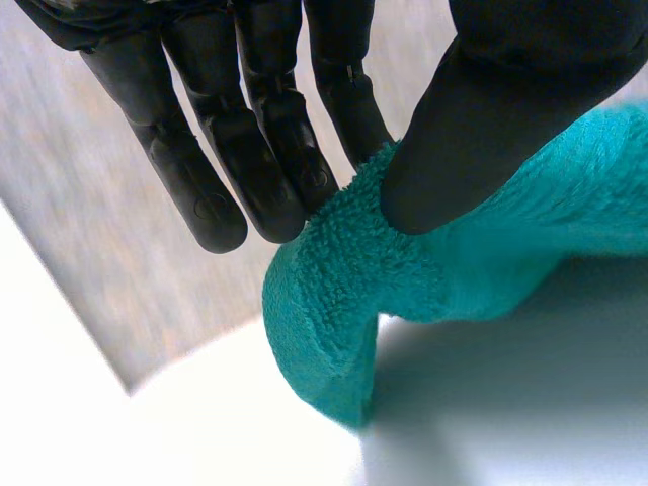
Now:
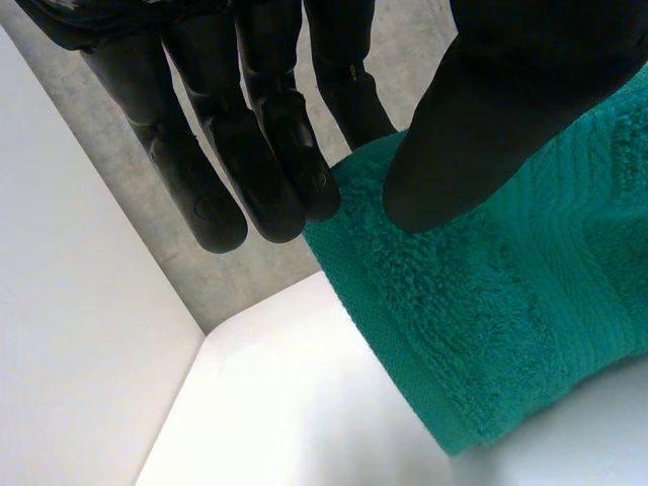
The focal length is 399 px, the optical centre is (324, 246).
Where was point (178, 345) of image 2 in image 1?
[92, 408]
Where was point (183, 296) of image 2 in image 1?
[107, 351]
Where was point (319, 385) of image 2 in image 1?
[223, 455]
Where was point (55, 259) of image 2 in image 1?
out of view
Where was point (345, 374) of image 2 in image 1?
[251, 442]
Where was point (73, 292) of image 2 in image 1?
out of view
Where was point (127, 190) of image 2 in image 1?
[48, 240]
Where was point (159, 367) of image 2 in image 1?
[63, 435]
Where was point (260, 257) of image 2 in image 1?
[192, 309]
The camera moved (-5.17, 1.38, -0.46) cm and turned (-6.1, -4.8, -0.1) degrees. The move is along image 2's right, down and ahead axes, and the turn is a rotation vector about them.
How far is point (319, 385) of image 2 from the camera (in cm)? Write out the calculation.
Match in image 1: (223, 455)
Lens distortion: small
Without the rotation = (223, 455) rotated by (6.1, 4.8, 0.1) degrees = (262, 400)
Parallax in x = 262 - 319 = -57 px
Pixels from centre = 262 - 324 = -62 px
Depth = (focal length · move right - pixels from centre · move ahead) / parallax = (399 · (-5.17) - (-62) · (-0.46)) / (-57) = (-2062.83 - 28.52) / (-57) = -2091.35 / (-57) = 36.7 cm
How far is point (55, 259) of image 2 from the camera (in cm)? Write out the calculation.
Match in image 1: out of view, so can't triangulate
Depth ≈ 42.3 cm
